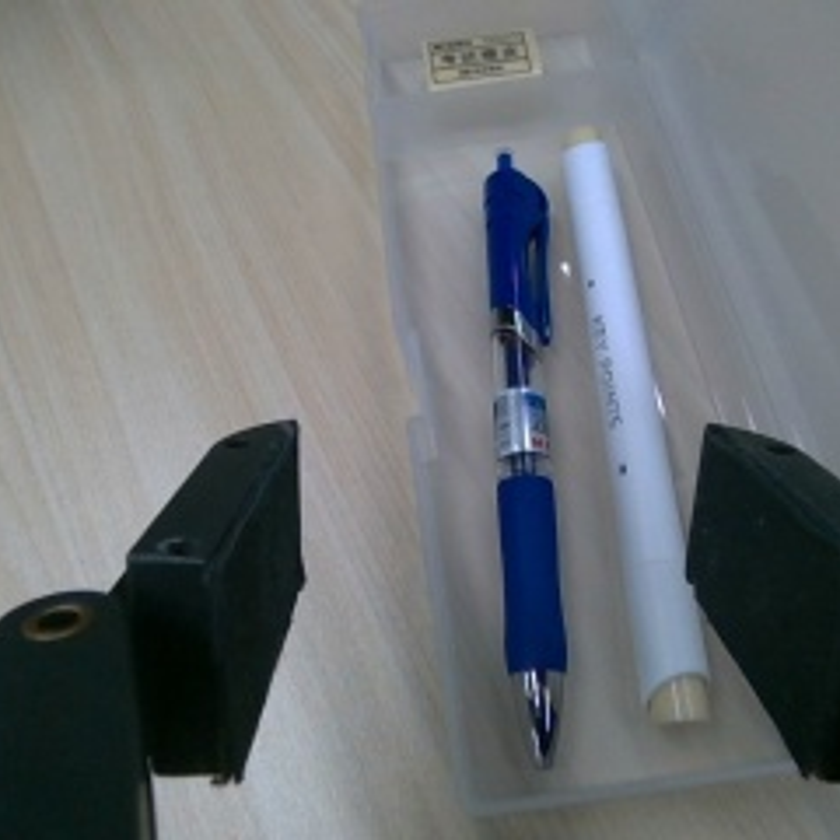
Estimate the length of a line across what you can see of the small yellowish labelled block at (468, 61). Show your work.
Real size ~ 3.3 cm
Endpoints: (429, 65), (537, 55)
Apparent size = sqrt((537 - 429)**2 + (65 - 55)**2) = 108 px
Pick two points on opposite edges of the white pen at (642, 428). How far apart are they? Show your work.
Real size ~ 1.2 cm
Endpoints: (608, 434), (663, 425)
Apparent size = sqrt((663 - 608)**2 + (434 - 425)**2) = 56 px
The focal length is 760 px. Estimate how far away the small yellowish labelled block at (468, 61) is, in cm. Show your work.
Distance = focal length * real size / apparent size = 760 * 3.3 / 108 = 23.2 cm
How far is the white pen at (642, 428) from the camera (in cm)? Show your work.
Distance = focal length * real size / apparent size = 760 * 1.2 / 56 = 16.3 cm
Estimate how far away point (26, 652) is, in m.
0.062
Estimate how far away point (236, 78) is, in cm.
23.7
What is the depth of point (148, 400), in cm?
18.6
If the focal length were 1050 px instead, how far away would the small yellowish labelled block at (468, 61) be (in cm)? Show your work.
Distance = focal length * real size / apparent size = 1050 * 3.3 / 108 = 32.1 cm
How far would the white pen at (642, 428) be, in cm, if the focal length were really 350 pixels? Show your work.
Distance = focal length * real size / apparent size = 350 * 1.2 / 56 = 7.5 cm
